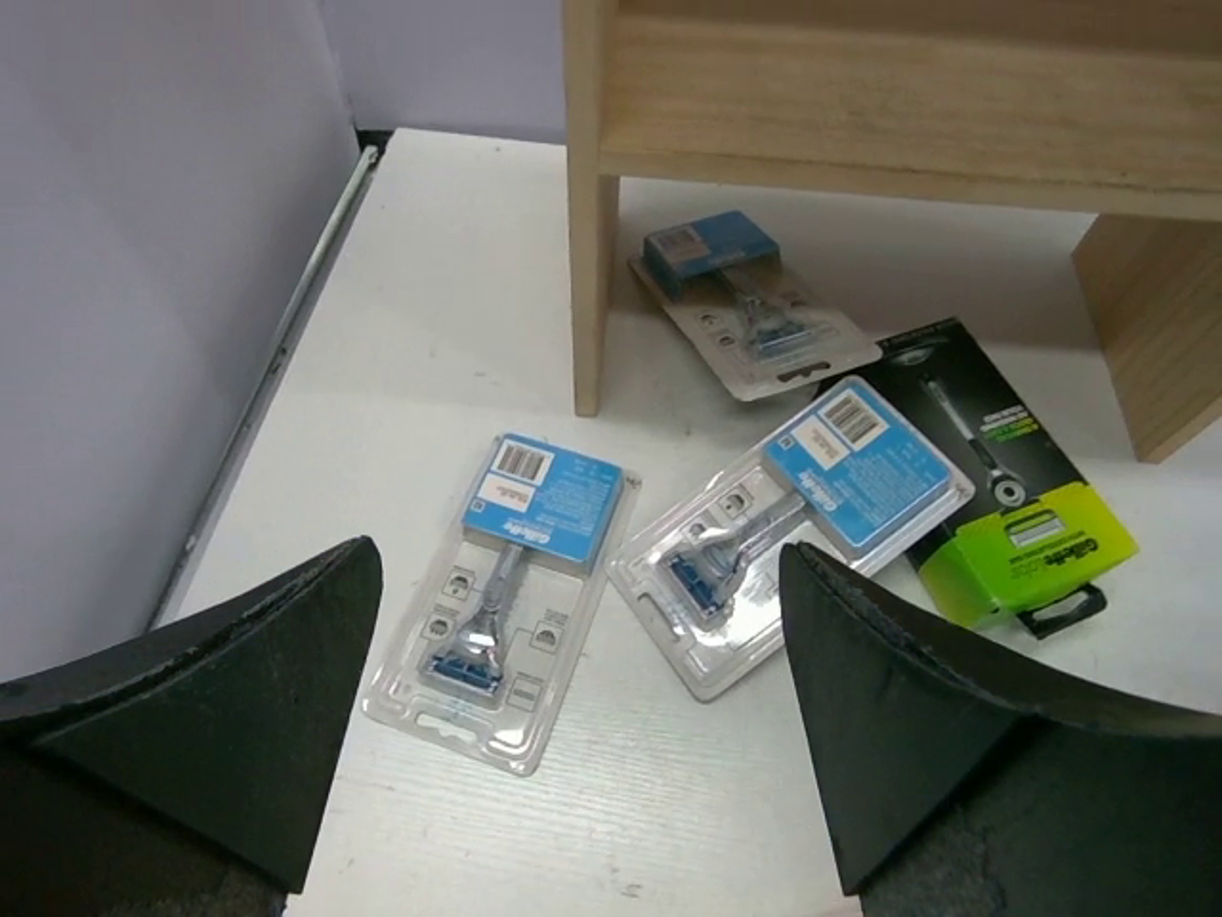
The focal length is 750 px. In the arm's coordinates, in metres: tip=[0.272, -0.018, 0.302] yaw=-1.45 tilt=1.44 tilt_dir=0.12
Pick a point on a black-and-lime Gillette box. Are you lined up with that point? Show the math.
Black-and-lime Gillette box: at (1037, 533)
Spot straight below the gripper: (587, 789)
Offset right in the image ≈ 0.249 m
Offset up in the image ≈ 0.128 m
Image right, in the arm's axes = (cos(yaw), sin(yaw)) = (cos(-1.45), sin(-1.45)) = (0.121, -0.993)
Image up, in the arm's axes = (-sin(yaw), cos(yaw)) = (0.993, 0.121)
Move = offset right · image right + offset up · image up = 0.249 · (0.121, -0.993) + 0.128 · (0.993, 0.121) = (0.157, -0.232) m
Goal = tip + move = (0.272, -0.018) + (0.157, -0.232) = (0.429, -0.250) m
Length of the move = √(0.157² + (-0.232)²) = 0.280 m
Lined up (within 0.02 m)? 0.280 ≥ 0.02, so no
